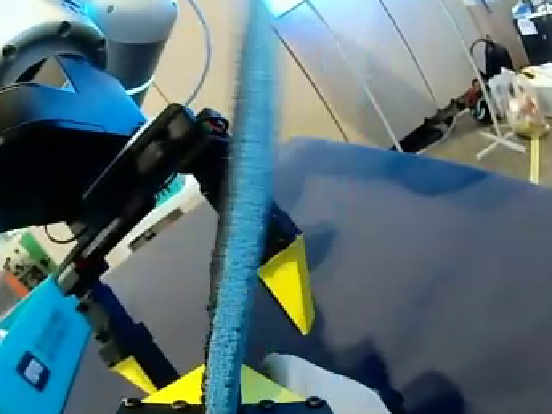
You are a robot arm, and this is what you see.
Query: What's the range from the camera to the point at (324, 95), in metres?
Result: Depth: 2.060 m.
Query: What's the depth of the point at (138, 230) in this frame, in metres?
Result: Around 1.646 m.
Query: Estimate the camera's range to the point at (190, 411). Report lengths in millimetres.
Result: The point at (190, 411) sits about 77 mm away.
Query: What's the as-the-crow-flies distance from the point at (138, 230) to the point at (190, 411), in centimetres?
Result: I'd say 171.2 cm.
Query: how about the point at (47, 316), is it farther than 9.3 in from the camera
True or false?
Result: True.
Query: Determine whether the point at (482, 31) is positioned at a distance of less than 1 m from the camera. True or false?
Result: False.
